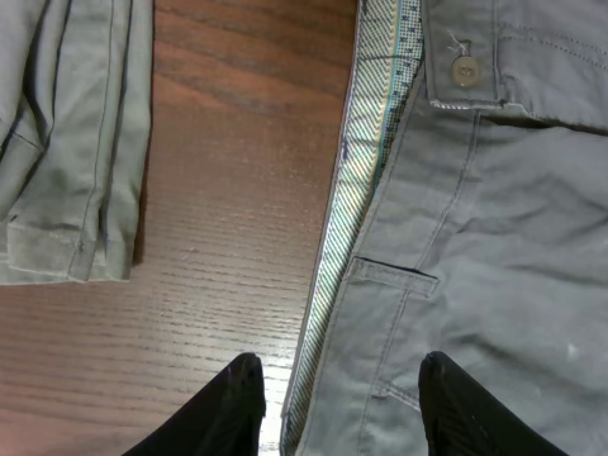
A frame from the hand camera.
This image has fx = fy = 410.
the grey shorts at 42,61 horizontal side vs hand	left
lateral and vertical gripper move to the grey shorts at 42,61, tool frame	left by 13.4cm, up by 5.9cm
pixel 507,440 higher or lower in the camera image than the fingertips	lower
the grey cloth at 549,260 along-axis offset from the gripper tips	12.7cm
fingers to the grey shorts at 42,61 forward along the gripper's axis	12.5cm
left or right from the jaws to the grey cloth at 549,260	right
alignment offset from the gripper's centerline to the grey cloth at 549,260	right by 11.6cm, down by 4.4cm
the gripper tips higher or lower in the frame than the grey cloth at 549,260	lower
